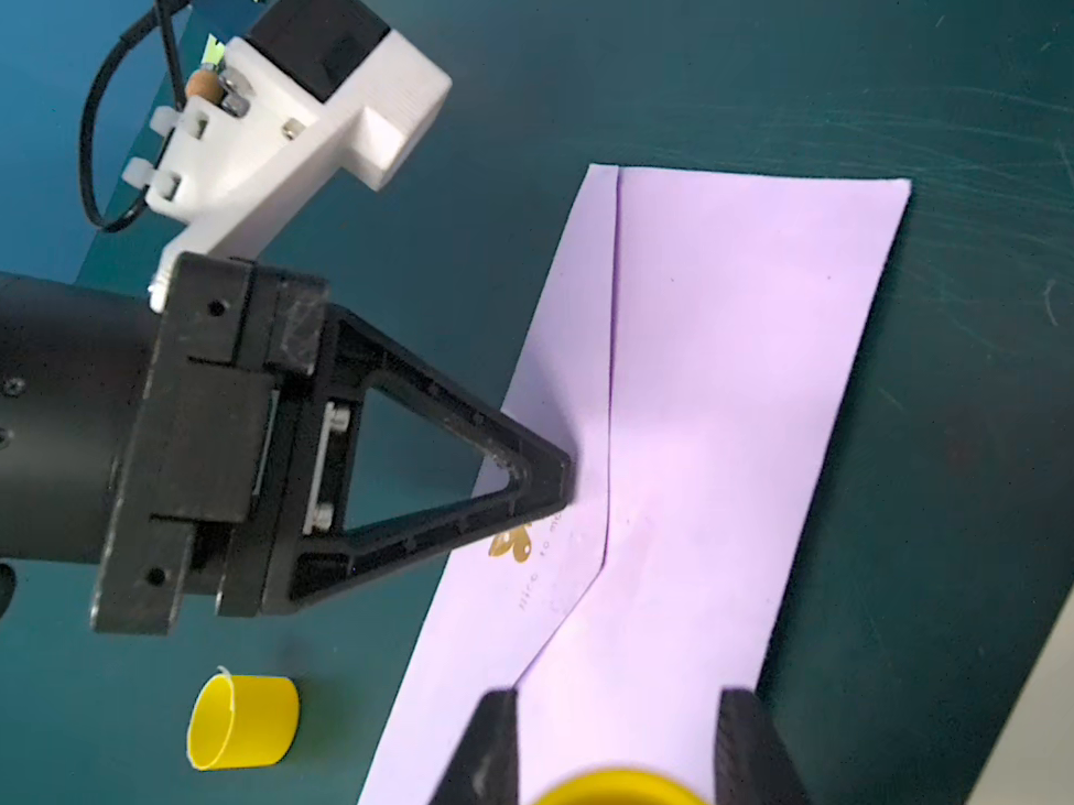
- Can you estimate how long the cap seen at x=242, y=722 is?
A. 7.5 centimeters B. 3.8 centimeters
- B. 3.8 centimeters
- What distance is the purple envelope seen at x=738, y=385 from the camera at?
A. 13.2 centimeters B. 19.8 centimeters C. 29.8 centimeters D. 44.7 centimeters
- B. 19.8 centimeters
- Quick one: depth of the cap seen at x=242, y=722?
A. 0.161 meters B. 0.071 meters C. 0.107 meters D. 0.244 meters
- D. 0.244 meters
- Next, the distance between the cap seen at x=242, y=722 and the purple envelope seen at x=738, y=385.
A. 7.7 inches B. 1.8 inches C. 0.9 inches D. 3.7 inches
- A. 7.7 inches
